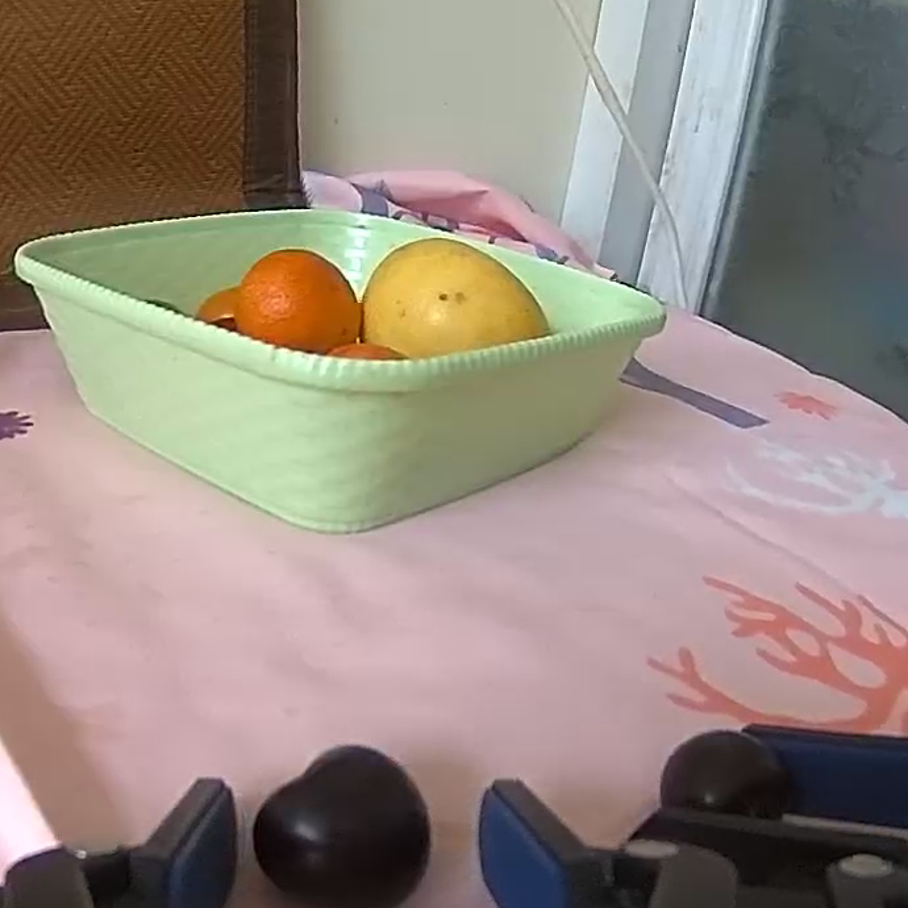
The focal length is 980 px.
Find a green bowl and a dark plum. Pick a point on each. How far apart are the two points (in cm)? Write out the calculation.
Green bowl: pixel (350, 449), depth ≈ 23.8 cm
Dark plum: pixel (338, 829), depth ≈ 14.5 cm
Difference across the image ≈ 6.9 cm
Depth difference = 23.8 − 14.5 = 9.3 cm
Distance = √(difference across the image² + depth difference²) = √(6.9² + 9.3²) = 11.6 cm
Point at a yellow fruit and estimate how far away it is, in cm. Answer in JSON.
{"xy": [449, 303], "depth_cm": 28.6}
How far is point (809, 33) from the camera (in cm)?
50.3
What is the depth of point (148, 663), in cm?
20.4
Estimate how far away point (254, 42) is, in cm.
46.8
